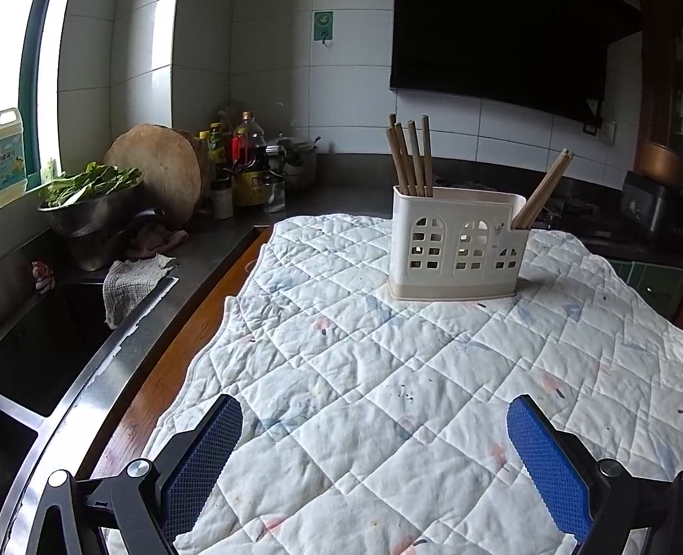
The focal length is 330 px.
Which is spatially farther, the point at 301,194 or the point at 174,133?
the point at 301,194

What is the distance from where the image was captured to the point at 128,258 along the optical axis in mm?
656

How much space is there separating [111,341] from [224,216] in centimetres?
55.1

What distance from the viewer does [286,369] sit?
0.33 meters

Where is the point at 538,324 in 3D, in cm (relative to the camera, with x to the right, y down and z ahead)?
(26.0, 5.9, 38.1)

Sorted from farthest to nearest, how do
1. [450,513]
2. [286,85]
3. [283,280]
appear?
[286,85] > [283,280] > [450,513]

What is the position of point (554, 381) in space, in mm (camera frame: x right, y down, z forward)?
(223, 107, 285)

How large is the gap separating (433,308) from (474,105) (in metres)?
1.05

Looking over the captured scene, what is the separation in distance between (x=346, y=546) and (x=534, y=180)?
55.44 inches

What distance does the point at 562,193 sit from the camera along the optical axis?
1173mm

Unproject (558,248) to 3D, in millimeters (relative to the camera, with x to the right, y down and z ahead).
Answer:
(480, -73, 627)

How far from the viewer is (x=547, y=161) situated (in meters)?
1.15

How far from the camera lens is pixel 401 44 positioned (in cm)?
94.8

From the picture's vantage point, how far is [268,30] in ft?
3.32

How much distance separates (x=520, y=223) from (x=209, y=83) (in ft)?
3.57

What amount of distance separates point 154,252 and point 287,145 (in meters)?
0.54

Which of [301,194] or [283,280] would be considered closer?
[283,280]

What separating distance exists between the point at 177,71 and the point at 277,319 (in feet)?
2.80

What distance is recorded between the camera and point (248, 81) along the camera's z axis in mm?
1113

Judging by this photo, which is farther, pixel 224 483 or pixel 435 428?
pixel 435 428

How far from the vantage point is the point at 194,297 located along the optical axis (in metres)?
0.51

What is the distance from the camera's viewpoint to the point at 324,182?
49.54 inches

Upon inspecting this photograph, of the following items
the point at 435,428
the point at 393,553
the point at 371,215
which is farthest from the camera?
the point at 371,215
